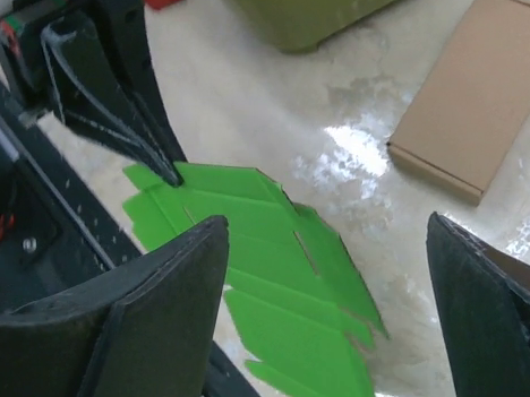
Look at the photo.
What's the sideways correction so the jaws line up with the box at 453,137? In centimeters, please.
10.6 cm to the right.
How far to go forward till I'm level with the box at 453,137? In centimeters, please.
18.0 cm.
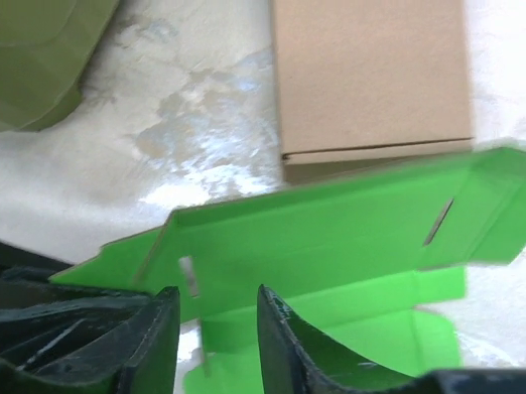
What's the sideways correction so the jaws line up with the box at 372,71? In centimeters, please.
7.6 cm to the right.
How far to go forward till I'm level with the box at 372,71? In centimeters, please.
11.0 cm.
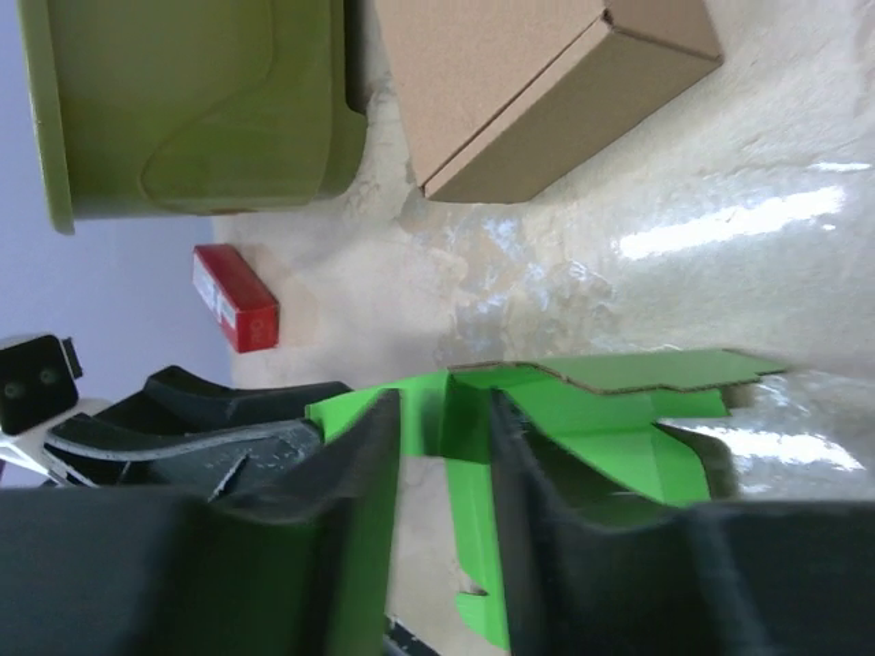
What's the sideways correction so the jaws line up with the box at 244,306? In centimeters, please.
18.8 cm to the left.
How far to go forward till I'm level with the box at 244,306? In centimeters, please.
25.6 cm.
